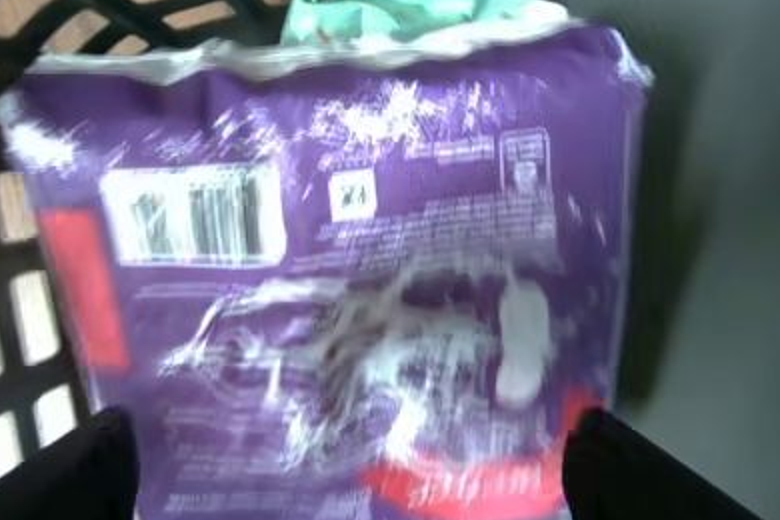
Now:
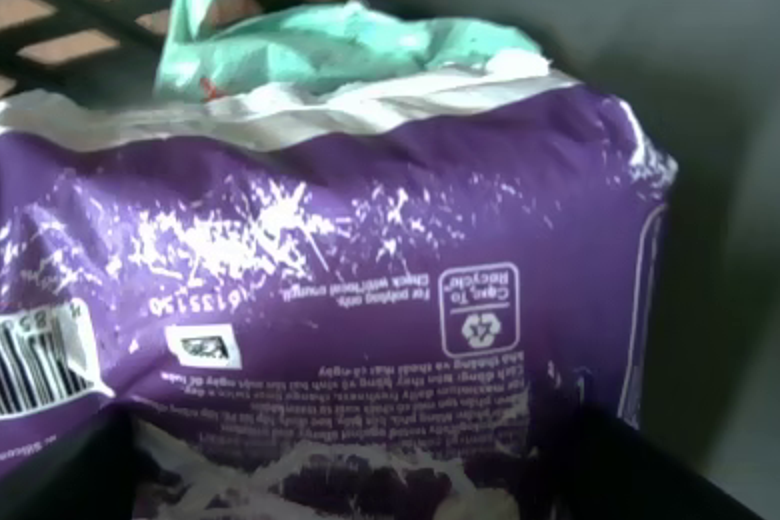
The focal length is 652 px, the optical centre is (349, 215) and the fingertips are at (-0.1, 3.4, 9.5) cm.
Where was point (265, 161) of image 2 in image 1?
[387, 73]
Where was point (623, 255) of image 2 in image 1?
[616, 124]
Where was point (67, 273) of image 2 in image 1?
[266, 143]
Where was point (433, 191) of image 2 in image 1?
[496, 88]
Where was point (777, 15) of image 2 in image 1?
out of view
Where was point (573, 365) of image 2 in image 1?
[585, 201]
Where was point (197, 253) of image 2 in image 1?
[350, 129]
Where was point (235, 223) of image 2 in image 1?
[373, 111]
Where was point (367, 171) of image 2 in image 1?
[454, 77]
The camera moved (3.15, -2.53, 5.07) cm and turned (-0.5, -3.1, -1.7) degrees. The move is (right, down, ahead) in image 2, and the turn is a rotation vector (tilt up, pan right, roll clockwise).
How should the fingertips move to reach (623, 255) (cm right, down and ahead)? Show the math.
Same point in image 1: (616, 124)
Lens distortion: small
Without the rotation = (616, 124) rotated by (0.5, 3.1, 1.7) degrees = (661, 125)
Parallax in y = 125 − 255 = -130 px
Pixels from centre = 125 − 215 = -90 px
Depth = (focal length × move down − pixels from centre × move ahead) ÷ parallax = (652 × (-2.53) − (-90) × 5.07) ÷ (-130) = (-1649.56 − (-456.3)) ÷ (-130) = -1193.26 ÷ (-130) = 9.2 cm
Right of the camera = (x − centre x) × depth ÷ focal length = (623 − 349) × 9.2 ÷ 652 = 3.9 cm
Down from the camera = (y − centre y) × depth ÷ focal length = (255 − 215) × 9.2 ÷ 652 = 0.6 cm
From the fingertips = (right, down, depth) − fingertips = (3.9, 0.6, 9.2) − (-0.1, 3.4, 9.5) = (4.0, -2.8, -0.3) cm
Is that point where the fingertips would close? no
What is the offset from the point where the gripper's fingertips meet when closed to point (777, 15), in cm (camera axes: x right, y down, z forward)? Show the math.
Same point in image 1: out of view, so can't triangulate
Depth by eye ≈ 13.7 cm
Right of the camera = (x − centre x) × depth ÷ focal length = (777 − 349) × 13.7 ÷ 652 = 9.0 cm
Down from the camera = (y − centre y) × depth ÷ focal length = (15 − 215) × 13.7 ÷ 652 = -4.2 cm
From the fingertips = (right, down, depth) − fingertips = (9.0, -4.2, 13.7) − (-0.1, 3.4, 9.5) = (9.1, -7.6, 4.2) cm
Is that point where the fingertips would close? no
